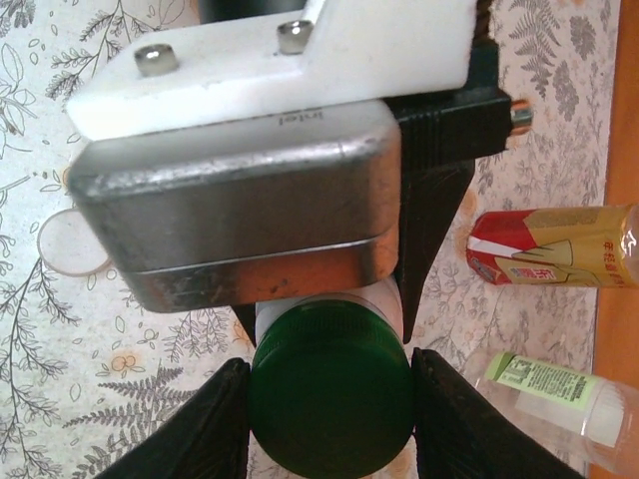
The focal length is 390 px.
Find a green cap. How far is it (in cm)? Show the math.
Location: (331, 394)
Endpoints: (249, 397), (410, 372)
Apparent size = √((410 − 249)² + (397 − 372)²) = 163 px
True size ≈ 3.6 cm
Depth = focal length × true size / apparent size = 390 × 3.6 / 163 = 8.6 cm
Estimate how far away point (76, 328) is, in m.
0.23
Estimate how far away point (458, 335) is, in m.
0.39
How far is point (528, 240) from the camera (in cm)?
33.3
